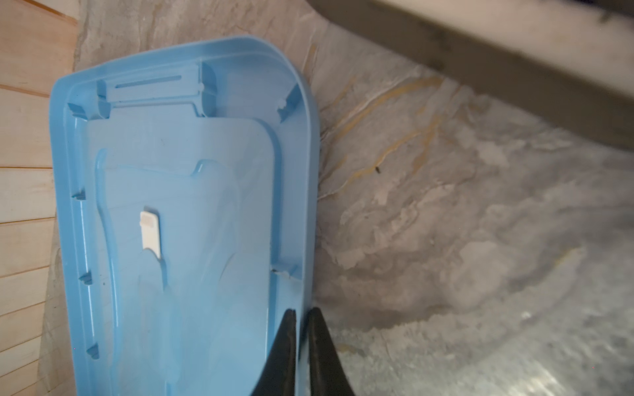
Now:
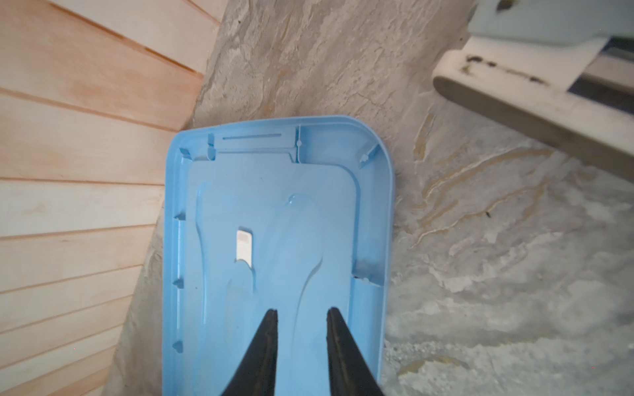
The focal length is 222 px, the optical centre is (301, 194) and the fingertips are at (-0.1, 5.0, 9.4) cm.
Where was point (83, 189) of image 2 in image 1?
out of view
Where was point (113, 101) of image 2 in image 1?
out of view
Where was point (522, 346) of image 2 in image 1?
[415, 326]
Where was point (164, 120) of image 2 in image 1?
[29, 81]
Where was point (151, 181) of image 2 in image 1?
[32, 164]
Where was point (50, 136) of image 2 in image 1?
out of view
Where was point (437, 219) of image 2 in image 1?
[326, 182]
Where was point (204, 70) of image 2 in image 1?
[77, 14]
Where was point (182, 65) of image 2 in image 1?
[41, 4]
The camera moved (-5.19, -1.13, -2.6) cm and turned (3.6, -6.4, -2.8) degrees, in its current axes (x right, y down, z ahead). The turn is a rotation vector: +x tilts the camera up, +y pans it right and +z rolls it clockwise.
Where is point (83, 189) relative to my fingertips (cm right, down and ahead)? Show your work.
Same point in image 1: out of view, so can't triangulate
Estimated depth ≈ 23.0 cm
Right of the camera ≈ -22.7 cm
Down from the camera ≈ -0.4 cm
Offset = (right, down, depth) - fingertips = (-22.7, -0.4, 23.0) - (-0.1, 5.0, 9.4) = (-22.6, -5.4, 13.6) cm
Would the fingertips close on that exact spot? no
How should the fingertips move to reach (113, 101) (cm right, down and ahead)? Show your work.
Same point in image 1: out of view, so can't triangulate
Estimated depth ≈ 20.2 cm
Right of the camera ≈ -17.1 cm
Down from the camera ≈ -8.0 cm
Offset = (right, down, depth) - fingertips = (-17.1, -8.0, 20.2) - (-0.1, 5.0, 9.4) = (-17.0, -13.0, 10.8) cm
Would the fingertips close on that exact spot? no
